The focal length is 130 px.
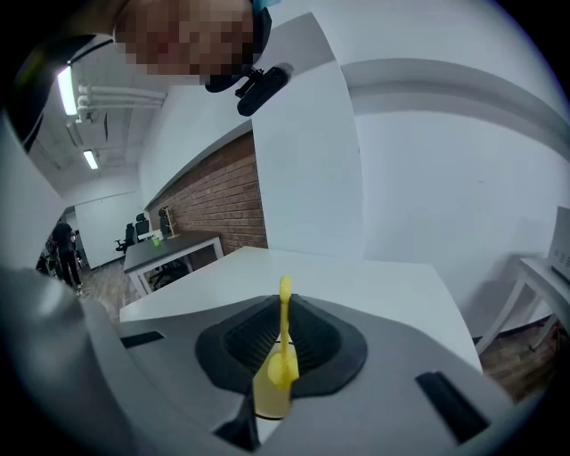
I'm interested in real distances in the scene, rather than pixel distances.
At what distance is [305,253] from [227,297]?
1.034 feet

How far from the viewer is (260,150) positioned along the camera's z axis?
0.505m

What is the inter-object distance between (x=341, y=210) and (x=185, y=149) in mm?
1283

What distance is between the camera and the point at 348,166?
36.6 centimetres

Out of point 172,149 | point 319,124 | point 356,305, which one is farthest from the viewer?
point 172,149

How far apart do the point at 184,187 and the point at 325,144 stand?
1.564 metres

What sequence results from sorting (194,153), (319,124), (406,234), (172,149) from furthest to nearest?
(172,149)
(194,153)
(406,234)
(319,124)

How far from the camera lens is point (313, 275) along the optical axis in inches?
14.72

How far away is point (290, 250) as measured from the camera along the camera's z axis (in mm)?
551

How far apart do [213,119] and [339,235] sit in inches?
38.45

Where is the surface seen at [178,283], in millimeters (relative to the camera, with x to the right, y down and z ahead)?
(-366, 191, 366)

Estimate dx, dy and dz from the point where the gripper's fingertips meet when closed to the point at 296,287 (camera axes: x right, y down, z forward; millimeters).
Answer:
(31, 103, 228)

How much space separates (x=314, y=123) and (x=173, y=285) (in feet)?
2.347

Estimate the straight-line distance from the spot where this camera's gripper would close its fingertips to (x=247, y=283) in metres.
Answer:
0.301

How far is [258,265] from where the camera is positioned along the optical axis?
0.460 metres

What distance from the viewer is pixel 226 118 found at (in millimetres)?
602

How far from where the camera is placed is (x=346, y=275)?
34.8 cm

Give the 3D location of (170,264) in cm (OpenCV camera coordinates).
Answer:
(-186.7, 60.4, 173.5)

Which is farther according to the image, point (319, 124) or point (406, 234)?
point (406, 234)

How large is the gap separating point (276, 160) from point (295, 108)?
0.205 metres

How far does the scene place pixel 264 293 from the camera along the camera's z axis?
1.052ft

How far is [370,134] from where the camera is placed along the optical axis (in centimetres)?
42.2

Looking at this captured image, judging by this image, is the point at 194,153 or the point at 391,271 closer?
the point at 391,271

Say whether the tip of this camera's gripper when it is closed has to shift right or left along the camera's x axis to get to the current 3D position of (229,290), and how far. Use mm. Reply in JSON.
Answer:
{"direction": "left", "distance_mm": 152}

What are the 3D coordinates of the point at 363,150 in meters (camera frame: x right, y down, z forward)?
(0.305, -0.307, 0.452)

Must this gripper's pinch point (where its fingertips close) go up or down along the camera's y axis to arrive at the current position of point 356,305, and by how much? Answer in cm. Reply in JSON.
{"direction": "down", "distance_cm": 11.3}
